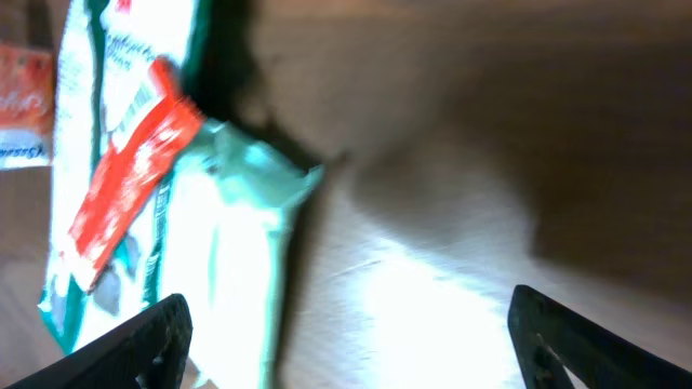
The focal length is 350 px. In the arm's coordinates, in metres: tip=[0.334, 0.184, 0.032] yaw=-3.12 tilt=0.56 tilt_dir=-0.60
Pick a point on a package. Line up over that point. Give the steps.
Package: at (25, 64)
Where the gripper would land: (395, 274)
Gap right in the image ~ -0.231 m
Gap up in the image ~ 0.099 m
Image right, in the arm's axes = (cos(yaw), sin(yaw)) = (cos(-3.12), sin(-3.12)) = (-1.000, -0.022)
Image up, in the arm's axes = (-sin(yaw), cos(yaw)) = (0.022, -1.000)
Move = gap right * image right + gap up * image up = -0.231 * (-1.000, -0.022) + 0.099 * (0.022, -1.000) = (0.233, -0.094) m
New position = tip + move = (0.334, 0.184) + (0.233, -0.094) = (0.567, 0.090) m
Length of the move = sqrt(0.233**2 + (-0.094)**2) = 0.251 m
Lined up already (within 0.02 m)? 0.251 >= 0.02, so no
